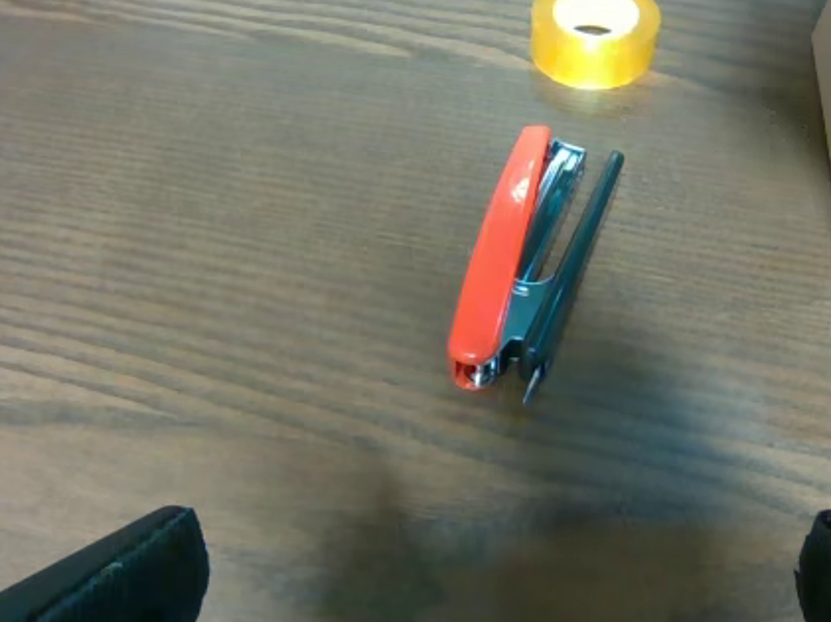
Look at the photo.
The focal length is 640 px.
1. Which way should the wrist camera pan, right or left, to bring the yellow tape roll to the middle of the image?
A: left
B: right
B
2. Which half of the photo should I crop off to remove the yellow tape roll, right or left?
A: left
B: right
B
